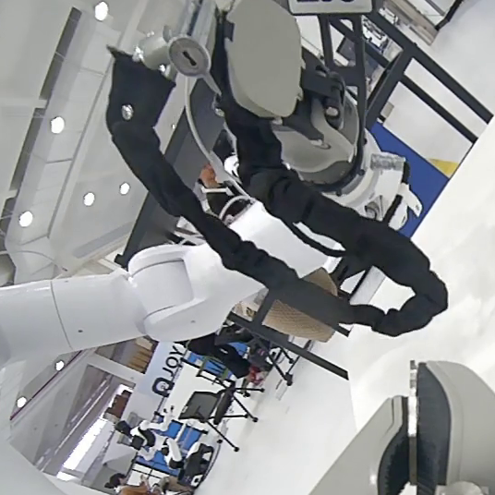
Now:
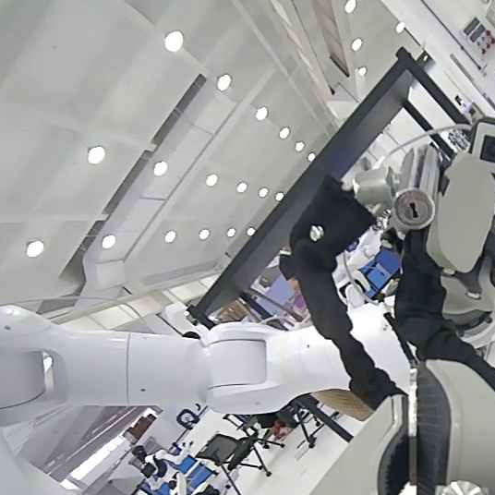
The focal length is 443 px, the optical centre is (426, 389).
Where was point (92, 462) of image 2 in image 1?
[81, 449]
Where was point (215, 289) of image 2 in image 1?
[137, 233]
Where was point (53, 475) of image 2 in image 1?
[46, 470]
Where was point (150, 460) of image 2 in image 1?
[136, 432]
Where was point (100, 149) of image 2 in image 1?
out of view
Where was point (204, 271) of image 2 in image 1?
hidden
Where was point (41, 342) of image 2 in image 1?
out of view
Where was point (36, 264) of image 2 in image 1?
out of view
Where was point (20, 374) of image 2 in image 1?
out of view
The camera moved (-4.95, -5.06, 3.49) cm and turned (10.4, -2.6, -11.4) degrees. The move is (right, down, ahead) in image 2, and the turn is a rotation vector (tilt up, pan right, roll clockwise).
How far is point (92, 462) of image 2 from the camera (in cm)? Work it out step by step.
Match in image 1: (81, 449)
Lens distortion: too large to triangulate
Depth ≈ 528.9 cm
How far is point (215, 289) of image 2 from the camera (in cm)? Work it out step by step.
Match in image 1: (137, 233)
Lens distortion: too large to triangulate
Depth ≈ 106.4 cm
